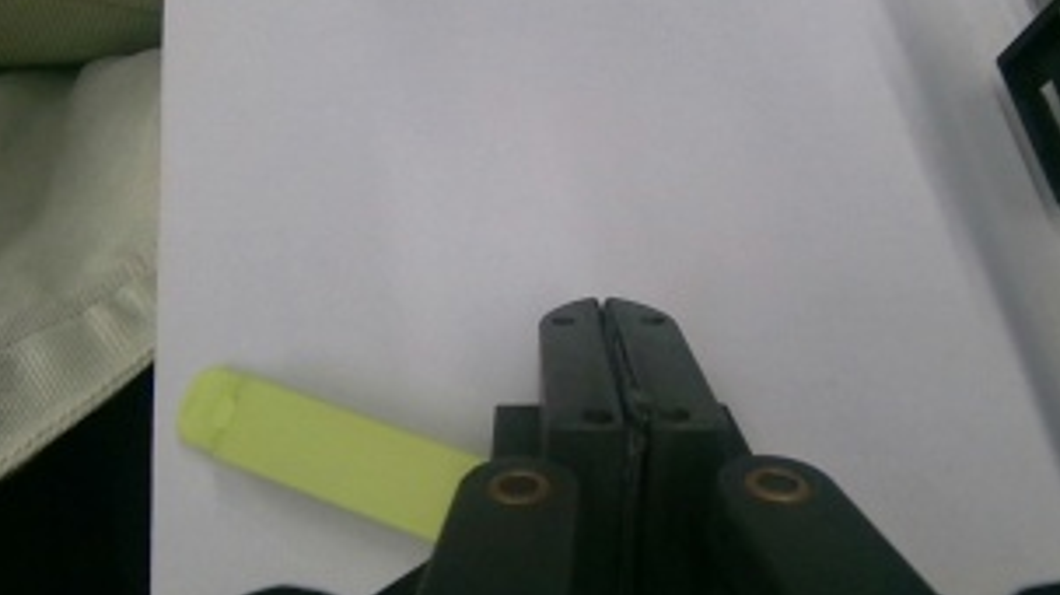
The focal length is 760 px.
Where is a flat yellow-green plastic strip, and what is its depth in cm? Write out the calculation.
Location: (323, 453)
Endpoints: (307, 492), (340, 408)
Size in pixels = √((340 - 307)² + (492 - 408)²) = 90 px
Actual size ≈ 1.3 cm
Depth = focal length × actual size / size in pixels = 760 × 1.3 / 90 = 11.0 cm
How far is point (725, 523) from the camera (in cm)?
6.6
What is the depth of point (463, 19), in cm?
14.2
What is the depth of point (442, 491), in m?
0.091
